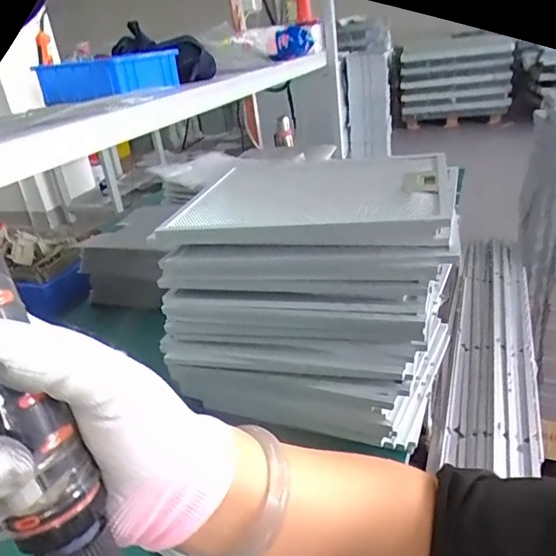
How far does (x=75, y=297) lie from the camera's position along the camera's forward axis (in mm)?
1172

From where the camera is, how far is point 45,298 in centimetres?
114.0

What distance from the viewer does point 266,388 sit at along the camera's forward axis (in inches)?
26.93

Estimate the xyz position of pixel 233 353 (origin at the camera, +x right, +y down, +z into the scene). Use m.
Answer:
(-0.059, 0.100, 0.668)

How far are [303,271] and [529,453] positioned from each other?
586 mm

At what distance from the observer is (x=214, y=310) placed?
64.9 cm

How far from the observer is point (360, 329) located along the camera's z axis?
1.927 feet

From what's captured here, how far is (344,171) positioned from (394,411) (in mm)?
472

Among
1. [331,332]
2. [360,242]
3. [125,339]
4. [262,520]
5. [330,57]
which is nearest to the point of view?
[262,520]

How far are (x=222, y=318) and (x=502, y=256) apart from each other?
1000 mm

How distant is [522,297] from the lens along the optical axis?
1.304 m

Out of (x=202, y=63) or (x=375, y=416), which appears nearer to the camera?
(x=375, y=416)

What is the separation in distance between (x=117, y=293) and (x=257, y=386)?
1.921 ft

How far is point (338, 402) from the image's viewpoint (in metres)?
0.643

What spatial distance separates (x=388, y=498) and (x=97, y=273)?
3.020 ft

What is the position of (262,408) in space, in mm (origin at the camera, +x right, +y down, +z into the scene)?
(-22, 189, 733)

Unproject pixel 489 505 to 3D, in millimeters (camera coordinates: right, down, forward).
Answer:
(128, 137, 305)

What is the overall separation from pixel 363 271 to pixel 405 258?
50 mm

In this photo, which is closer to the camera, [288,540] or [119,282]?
[288,540]

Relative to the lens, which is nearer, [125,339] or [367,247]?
[367,247]

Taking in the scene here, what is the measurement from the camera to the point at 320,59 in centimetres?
171.1

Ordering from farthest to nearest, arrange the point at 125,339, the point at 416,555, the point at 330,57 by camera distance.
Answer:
the point at 330,57
the point at 125,339
the point at 416,555

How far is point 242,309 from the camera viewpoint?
63.5 centimetres
